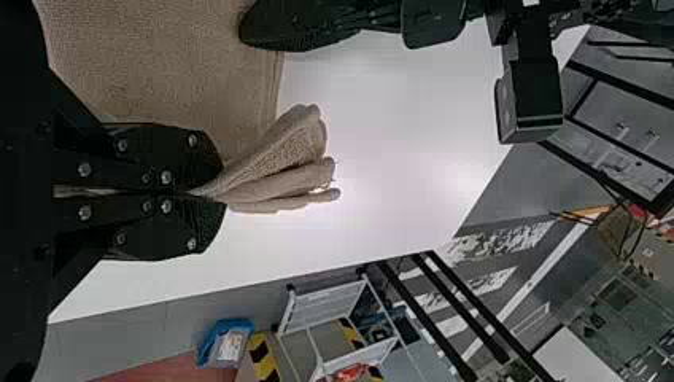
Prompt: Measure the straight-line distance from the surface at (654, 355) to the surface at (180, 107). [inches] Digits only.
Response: 439.2

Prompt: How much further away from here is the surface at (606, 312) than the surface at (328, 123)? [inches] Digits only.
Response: 321.7

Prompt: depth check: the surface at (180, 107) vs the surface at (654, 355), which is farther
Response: surface at (654, 355)

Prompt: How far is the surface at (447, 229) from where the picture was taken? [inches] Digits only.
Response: 28.3

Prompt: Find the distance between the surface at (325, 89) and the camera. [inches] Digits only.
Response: 14.8

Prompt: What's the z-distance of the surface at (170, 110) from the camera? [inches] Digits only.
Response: 11.6

